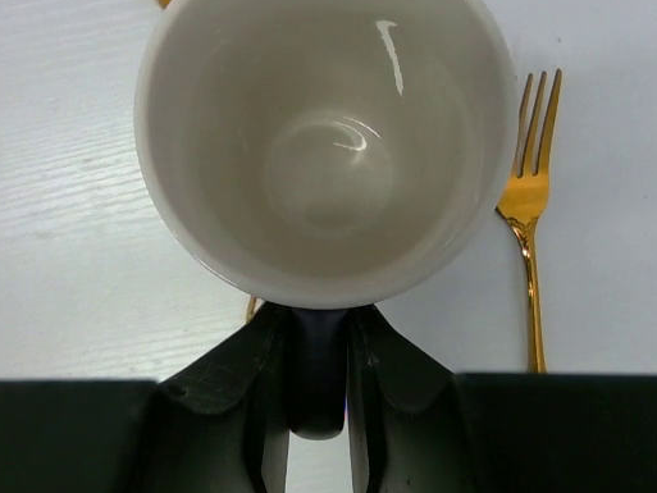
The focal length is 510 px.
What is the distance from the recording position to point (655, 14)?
0.700 feet

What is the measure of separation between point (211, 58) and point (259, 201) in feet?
0.139

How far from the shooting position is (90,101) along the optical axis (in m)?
0.204

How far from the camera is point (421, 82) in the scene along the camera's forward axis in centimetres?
12.6

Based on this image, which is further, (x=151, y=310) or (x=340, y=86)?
(x=151, y=310)

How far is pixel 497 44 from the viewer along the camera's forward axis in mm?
108

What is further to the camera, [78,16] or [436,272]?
[78,16]

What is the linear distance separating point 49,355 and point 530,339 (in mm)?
216

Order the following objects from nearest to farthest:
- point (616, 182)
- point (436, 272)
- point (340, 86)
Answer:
1. point (436, 272)
2. point (340, 86)
3. point (616, 182)

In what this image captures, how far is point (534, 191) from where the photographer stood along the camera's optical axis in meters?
0.218

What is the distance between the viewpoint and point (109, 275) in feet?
0.711

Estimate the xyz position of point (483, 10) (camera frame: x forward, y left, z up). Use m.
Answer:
(0.108, -0.034, 0.051)

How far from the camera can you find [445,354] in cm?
23.2

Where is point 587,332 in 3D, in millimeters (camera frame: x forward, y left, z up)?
(235, -119, -39)

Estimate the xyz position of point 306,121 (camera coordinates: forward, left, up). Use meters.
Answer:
(0.145, 0.006, 0.036)

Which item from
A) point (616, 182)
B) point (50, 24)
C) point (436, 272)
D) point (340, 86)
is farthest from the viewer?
point (616, 182)

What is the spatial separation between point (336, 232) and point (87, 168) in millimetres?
122

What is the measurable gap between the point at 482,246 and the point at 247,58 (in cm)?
14.3

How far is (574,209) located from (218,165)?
0.168 meters

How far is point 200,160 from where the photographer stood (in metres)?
0.122

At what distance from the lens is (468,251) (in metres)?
0.225
